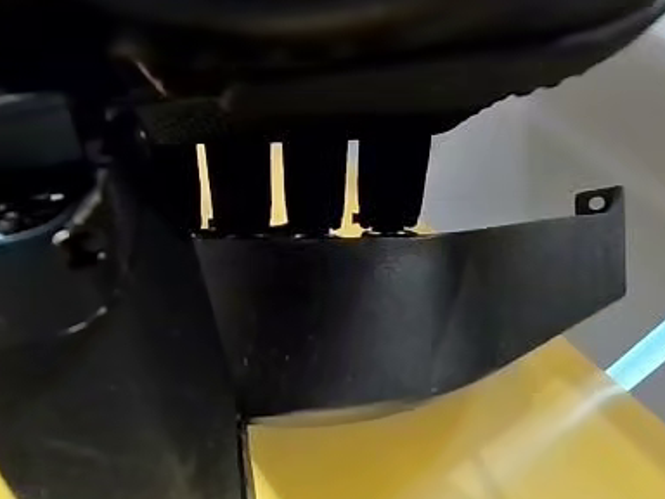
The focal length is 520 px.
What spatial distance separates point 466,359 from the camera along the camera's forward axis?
0.103 meters

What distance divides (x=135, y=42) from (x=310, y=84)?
0.067ft

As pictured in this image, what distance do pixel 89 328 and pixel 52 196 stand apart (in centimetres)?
1.6

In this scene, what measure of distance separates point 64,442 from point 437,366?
2.52 inches

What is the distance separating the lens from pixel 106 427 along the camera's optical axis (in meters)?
0.062

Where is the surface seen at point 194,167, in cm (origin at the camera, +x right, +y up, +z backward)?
(-2.5, 1.5, -9.2)

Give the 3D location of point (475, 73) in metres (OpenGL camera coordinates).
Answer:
(0.016, 0.020, -0.064)

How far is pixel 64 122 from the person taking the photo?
0.055 m

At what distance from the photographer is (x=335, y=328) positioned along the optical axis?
0.088 metres

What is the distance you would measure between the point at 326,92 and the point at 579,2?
0.028 m

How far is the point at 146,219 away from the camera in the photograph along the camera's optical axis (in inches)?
2.42

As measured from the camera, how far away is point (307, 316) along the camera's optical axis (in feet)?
0.285

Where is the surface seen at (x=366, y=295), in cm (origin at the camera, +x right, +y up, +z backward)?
(0.6, -0.8, -8.9)

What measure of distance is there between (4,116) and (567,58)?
0.214 feet

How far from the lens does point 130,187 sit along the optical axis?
60 millimetres

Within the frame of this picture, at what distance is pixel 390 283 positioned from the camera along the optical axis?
91mm

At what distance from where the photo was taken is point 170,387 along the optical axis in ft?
0.210
